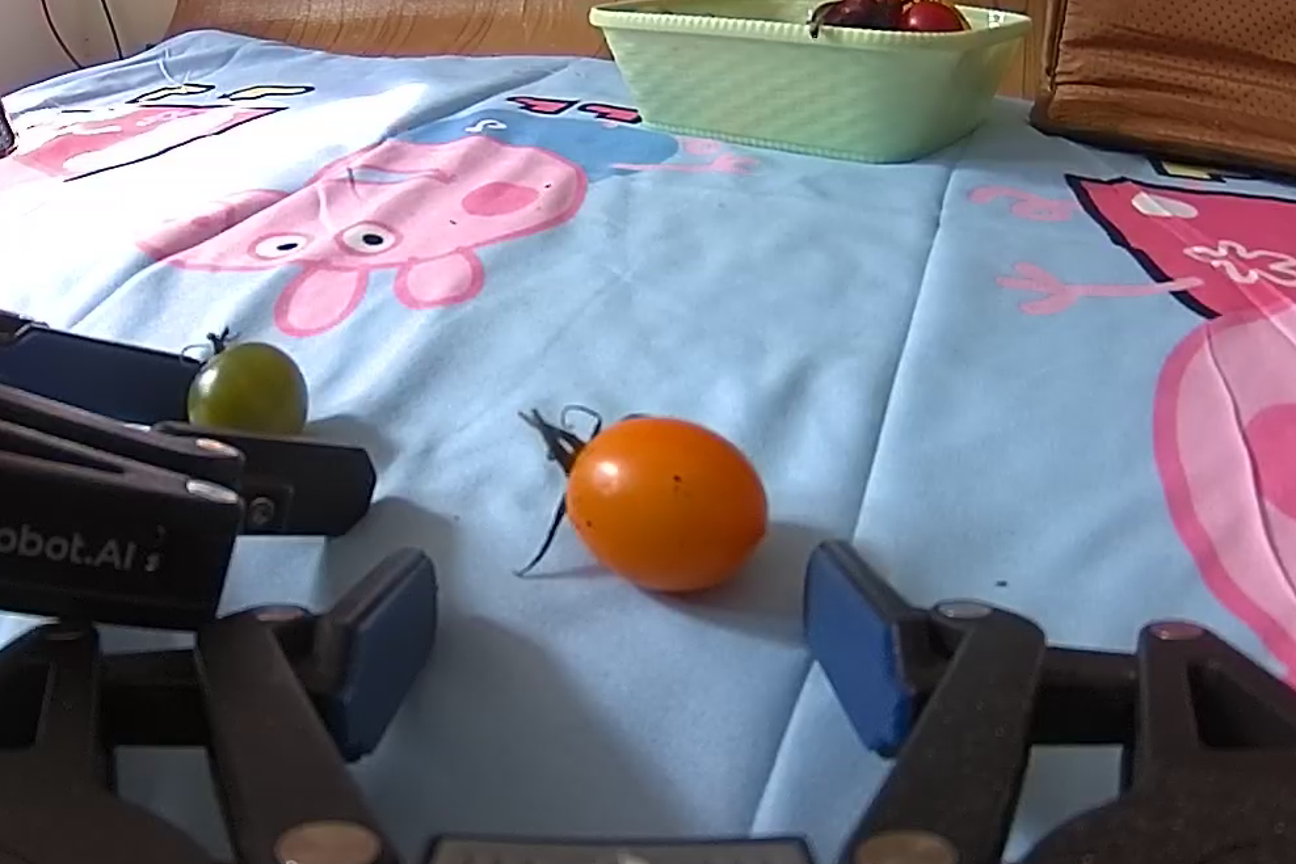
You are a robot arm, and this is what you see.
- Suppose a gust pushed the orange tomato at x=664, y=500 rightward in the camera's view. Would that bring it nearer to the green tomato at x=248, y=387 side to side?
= no
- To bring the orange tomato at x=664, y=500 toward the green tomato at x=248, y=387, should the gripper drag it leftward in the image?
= yes
